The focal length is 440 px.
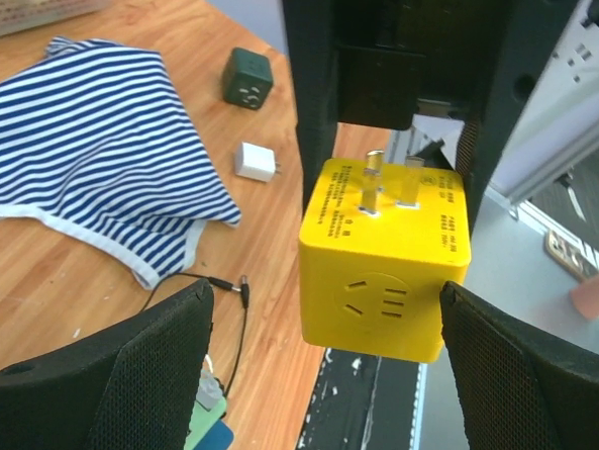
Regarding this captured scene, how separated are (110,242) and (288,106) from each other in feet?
1.238

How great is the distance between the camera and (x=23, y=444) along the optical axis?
2.37 inches

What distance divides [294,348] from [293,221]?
0.165m

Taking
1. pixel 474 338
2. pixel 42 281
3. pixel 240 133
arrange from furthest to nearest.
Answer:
1. pixel 240 133
2. pixel 42 281
3. pixel 474 338

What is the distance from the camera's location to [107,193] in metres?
0.429

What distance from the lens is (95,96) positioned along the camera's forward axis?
459mm

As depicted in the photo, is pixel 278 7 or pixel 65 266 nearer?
pixel 65 266

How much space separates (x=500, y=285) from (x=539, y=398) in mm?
676

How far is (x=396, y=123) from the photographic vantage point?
0.726 feet

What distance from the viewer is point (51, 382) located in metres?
0.064

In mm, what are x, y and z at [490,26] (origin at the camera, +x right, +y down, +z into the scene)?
(76, -79, 168)

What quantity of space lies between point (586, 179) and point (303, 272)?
4.344 meters

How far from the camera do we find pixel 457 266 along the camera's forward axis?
0.140 meters

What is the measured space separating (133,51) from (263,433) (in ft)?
1.376

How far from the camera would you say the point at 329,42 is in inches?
6.54

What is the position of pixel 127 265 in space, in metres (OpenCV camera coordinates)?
(-0.154, 0.037, 0.402)

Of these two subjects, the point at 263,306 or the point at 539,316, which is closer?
the point at 263,306

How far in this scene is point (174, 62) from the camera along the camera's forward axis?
0.618 m

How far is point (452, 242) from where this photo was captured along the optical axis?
147 mm

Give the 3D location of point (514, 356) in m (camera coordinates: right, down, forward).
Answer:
(0.043, 0.026, 0.084)

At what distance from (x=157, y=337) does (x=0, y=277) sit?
1.089 ft

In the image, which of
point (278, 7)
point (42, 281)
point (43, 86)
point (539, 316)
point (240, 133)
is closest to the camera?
point (42, 281)

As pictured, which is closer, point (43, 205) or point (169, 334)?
point (169, 334)
